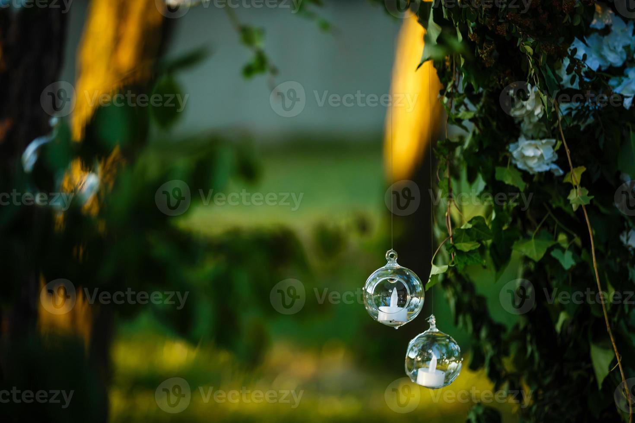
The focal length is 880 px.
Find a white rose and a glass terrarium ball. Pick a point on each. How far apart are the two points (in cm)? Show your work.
White rose: at (535, 155), depth ~ 116.8 cm
Glass terrarium ball: at (393, 294), depth ~ 114.4 cm
Difference in the image plane ~ 26.4 cm
Depth difference = 116.8 - 114.4 = 2.4 cm
Straight-line distance = sqrt(difference in the image plane**2 + depth difference**2) = sqrt(26.4**2 + 2.4**2) = 26.5 cm
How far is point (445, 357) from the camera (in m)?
1.141
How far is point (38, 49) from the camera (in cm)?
172.0
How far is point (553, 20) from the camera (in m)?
1.131
